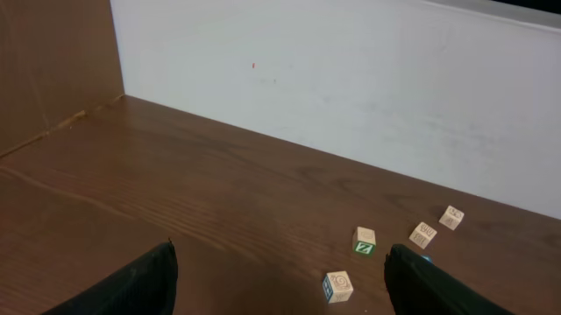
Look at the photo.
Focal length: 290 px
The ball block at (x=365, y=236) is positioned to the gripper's right.
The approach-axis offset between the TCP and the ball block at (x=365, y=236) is 29.2 centimetres.
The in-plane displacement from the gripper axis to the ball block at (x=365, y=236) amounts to 13.4 centimetres to the right and 25.0 centimetres down.
